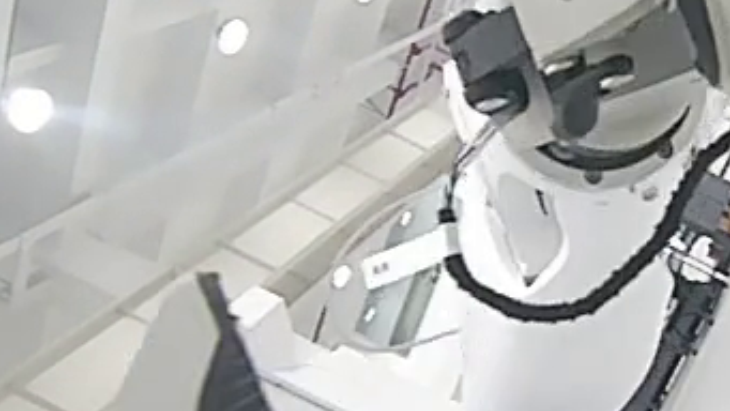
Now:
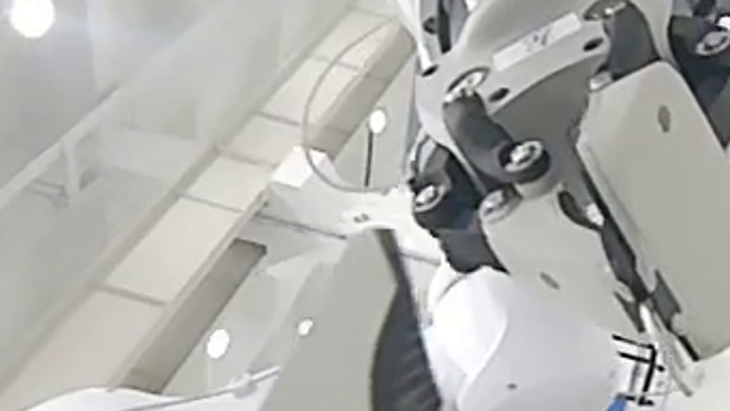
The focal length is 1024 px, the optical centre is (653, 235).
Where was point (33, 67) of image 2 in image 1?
[14, 160]
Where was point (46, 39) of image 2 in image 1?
[35, 136]
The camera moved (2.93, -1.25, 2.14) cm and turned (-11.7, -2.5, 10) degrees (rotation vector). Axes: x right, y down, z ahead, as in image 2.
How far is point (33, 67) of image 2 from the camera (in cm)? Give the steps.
In image 1: (14, 160)
Lens distortion: too large to triangulate
Estimated depth ≈ 433.7 cm
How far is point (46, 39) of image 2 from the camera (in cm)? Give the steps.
In image 1: (35, 136)
Lens distortion: too large to triangulate
Estimated depth ≈ 434.9 cm
